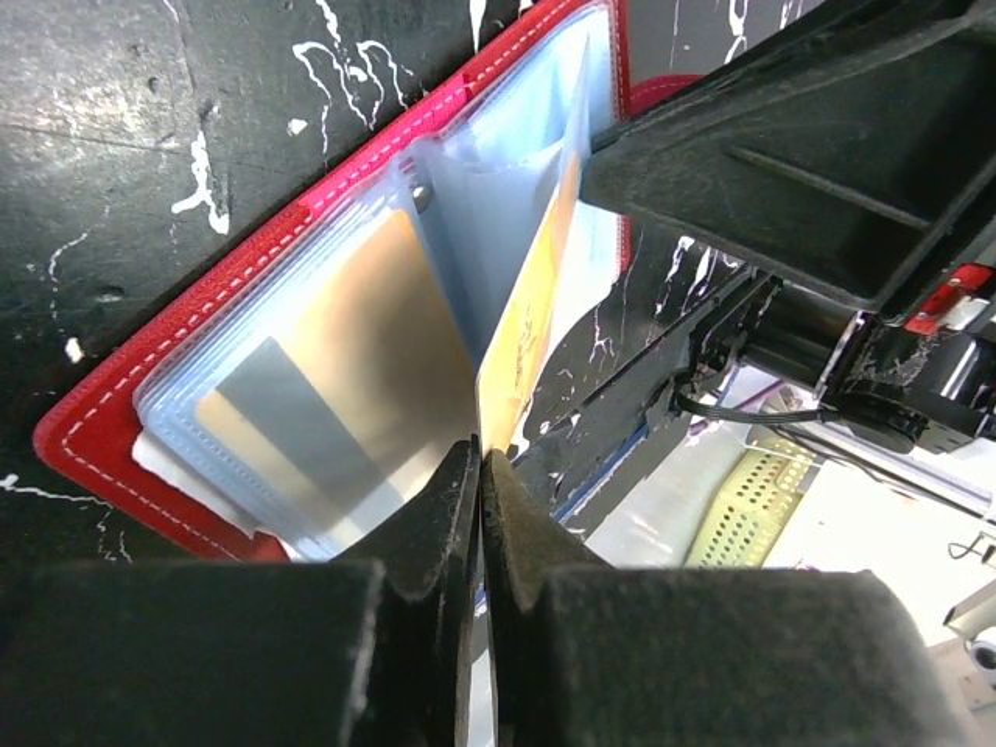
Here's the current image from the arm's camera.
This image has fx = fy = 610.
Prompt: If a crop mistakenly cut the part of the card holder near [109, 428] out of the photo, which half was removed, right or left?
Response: left

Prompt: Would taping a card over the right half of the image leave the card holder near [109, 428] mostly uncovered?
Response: yes

